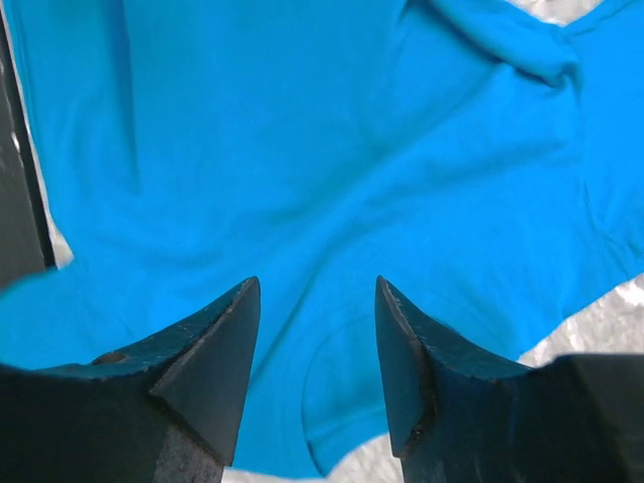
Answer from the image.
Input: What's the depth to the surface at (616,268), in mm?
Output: Approx. 294 millimeters
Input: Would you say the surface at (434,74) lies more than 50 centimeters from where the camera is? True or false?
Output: False
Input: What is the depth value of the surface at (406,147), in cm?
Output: Approx. 26.8 centimeters
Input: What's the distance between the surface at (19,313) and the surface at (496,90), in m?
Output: Approx. 0.370 meters
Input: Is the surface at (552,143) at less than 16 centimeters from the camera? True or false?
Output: False
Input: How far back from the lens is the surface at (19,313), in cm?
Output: Approx. 27.7 centimeters
